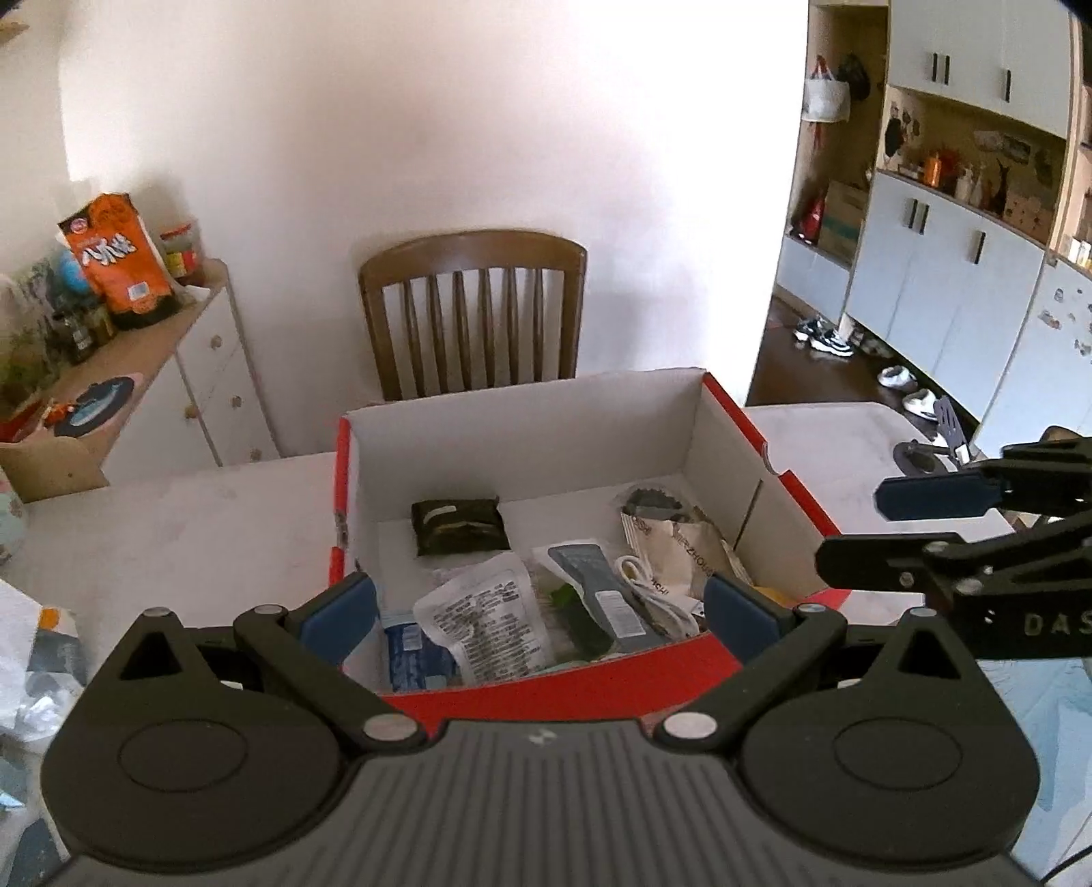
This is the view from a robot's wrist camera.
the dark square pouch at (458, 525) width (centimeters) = 4.0
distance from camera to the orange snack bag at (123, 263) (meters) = 0.585
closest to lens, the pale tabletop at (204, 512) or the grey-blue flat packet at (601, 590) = grey-blue flat packet
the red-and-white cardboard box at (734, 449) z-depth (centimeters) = 35.0
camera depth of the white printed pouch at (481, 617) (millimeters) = 269
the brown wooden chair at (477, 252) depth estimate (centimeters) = 93.8
